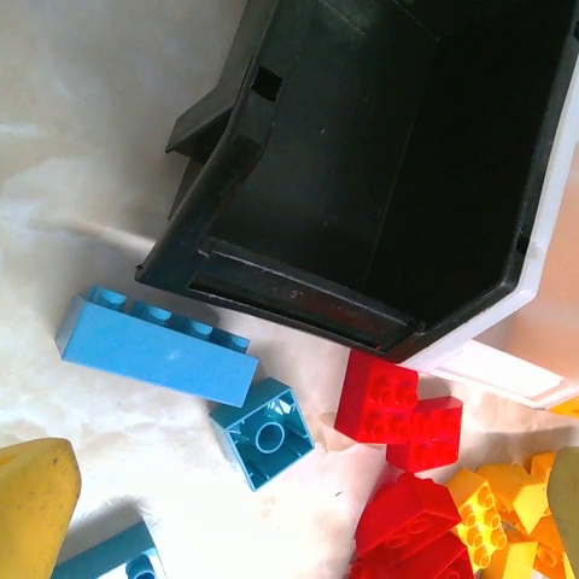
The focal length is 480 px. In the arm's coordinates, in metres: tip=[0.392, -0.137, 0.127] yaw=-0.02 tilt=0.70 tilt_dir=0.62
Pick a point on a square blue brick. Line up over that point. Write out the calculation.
Square blue brick: pixel (132, 551)
Going straight down, the gripper lands at: (180, 382)
Gap right in the picture: about -0.014 m
Gap up in the picture: about -0.064 m
Picture right, in the arm's axes = (cos(yaw), sin(yaw)) = (cos(-0.02), sin(-0.02)) = (1.000, -0.020)
Picture up, in the arm's axes = (-sin(yaw), cos(yaw)) = (0.020, 1.000)
Move = gap right * picture right + gap up * picture up = -0.014 * (1.000, -0.020) + (-0.064) * (0.020, 1.000) = (-0.015, -0.064) m
New position = tip + move = (0.392, -0.137) + (-0.015, -0.064) = (0.377, -0.201) m
Distance to move = sqrt((-0.015)^2 + (-0.064)^2) = 0.066 m
Lined up already (within 0.02 m)? 0.066 >= 0.02, so no
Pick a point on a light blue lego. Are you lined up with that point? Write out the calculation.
Light blue lego: pixel (145, 343)
Going straight down, the gripper lands at: (180, 382)
Gap right in the picture: about -0.011 m
Gap up in the picture: about 0.015 m
Picture right, in the arm's axes = (cos(yaw), sin(yaw)) = (cos(-0.02), sin(-0.02)) = (1.000, -0.020)
Picture up, in the arm's axes = (-sin(yaw), cos(yaw)) = (0.020, 1.000)
Move = gap right * picture right + gap up * picture up = -0.011 * (1.000, -0.020) + 0.015 * (0.020, 1.000) = (-0.011, 0.015) m
New position = tip + move = (0.392, -0.137) + (-0.011, 0.015) = (0.381, -0.122) m
Distance to move = sqrt((-0.011)^2 + 0.015^2) = 0.019 m
Lined up (within 0.02 m)? 0.019 < 0.02, so yes
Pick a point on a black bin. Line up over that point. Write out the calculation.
Black bin: pixel (370, 138)
Going straight down, the gripper lands at: (180, 382)
Gap right in the picture: about 0.102 m
Gap up in the picture: about 0.102 m
Picture right, in the arm's axes = (cos(yaw), sin(yaw)) = (cos(-0.02), sin(-0.02)) = (1.000, -0.020)
Picture up, in the arm's axes = (-sin(yaw), cos(yaw)) = (0.020, 1.000)
Move = gap right * picture right + gap up * picture up = 0.102 * (1.000, -0.020) + 0.102 * (0.020, 1.000) = (0.104, 0.100) m
New position = tip + move = (0.392, -0.137) + (0.104, 0.100) = (0.496, -0.037) m
Distance to move = sqrt(0.104^2 + 0.100^2) = 0.144 m
Lined up already (within 0.02 m)? 0.144 >= 0.02, so no
